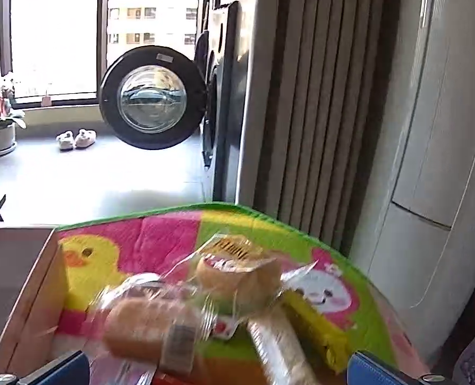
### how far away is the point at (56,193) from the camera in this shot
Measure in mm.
1725 mm

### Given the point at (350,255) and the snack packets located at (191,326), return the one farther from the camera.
the point at (350,255)

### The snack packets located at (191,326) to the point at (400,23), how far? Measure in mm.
783 mm

